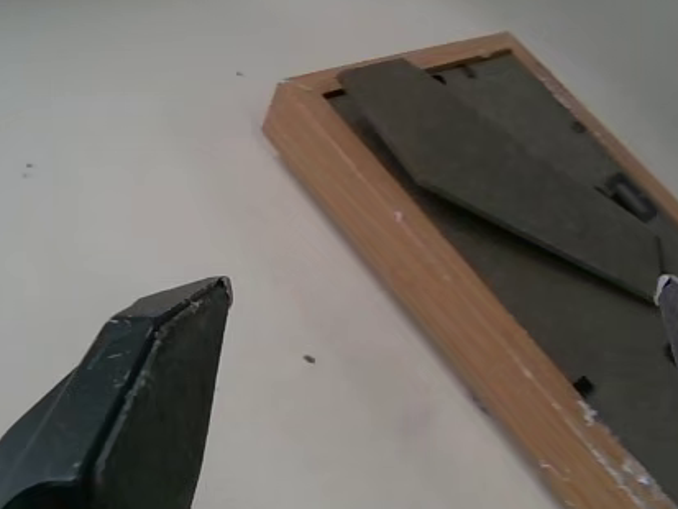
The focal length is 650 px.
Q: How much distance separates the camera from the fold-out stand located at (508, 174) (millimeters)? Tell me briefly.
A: 207 millimetres.
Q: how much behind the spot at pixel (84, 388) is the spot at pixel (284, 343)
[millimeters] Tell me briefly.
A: Close to 105 millimetres.
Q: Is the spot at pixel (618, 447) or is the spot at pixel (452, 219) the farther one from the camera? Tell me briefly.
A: The spot at pixel (452, 219) is more distant.
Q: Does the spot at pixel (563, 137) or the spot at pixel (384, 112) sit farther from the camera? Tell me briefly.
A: Farther: the spot at pixel (563, 137)
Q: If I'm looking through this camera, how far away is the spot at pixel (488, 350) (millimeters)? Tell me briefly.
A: Maybe 175 millimetres.
